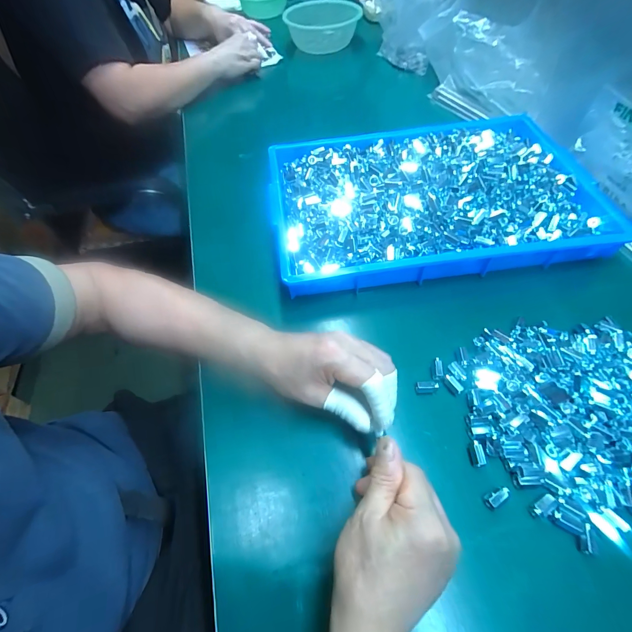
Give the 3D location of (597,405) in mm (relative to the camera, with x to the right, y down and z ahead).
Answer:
(261, 84, 308)

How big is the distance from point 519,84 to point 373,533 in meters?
0.690

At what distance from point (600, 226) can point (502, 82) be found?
314mm

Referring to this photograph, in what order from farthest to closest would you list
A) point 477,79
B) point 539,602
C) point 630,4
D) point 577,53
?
point 477,79 > point 577,53 > point 630,4 > point 539,602

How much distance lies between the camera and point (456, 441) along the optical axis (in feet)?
1.036

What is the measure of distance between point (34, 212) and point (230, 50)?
1.882 feet

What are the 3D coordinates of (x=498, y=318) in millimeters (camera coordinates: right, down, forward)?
(209, 5, 384)

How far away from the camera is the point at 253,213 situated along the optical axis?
0.839 m

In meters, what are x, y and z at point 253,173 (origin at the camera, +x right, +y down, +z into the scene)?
(-0.154, -0.344, 0.809)

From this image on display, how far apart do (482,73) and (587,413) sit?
62.8cm

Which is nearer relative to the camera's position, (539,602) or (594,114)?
(539,602)

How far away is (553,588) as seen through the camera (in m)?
0.253

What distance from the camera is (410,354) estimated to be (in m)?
0.369

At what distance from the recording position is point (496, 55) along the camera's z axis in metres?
0.600

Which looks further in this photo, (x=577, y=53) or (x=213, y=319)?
(x=577, y=53)

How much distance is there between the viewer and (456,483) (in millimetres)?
295

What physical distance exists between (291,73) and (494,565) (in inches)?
40.05

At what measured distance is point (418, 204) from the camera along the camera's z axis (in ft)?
1.368

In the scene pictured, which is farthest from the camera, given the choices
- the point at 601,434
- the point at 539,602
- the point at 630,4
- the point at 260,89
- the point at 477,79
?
the point at 260,89

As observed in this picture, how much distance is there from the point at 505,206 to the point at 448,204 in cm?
6.8

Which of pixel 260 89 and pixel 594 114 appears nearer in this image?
pixel 594 114

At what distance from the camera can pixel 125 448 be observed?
1.391 feet

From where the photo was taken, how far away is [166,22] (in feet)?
2.965
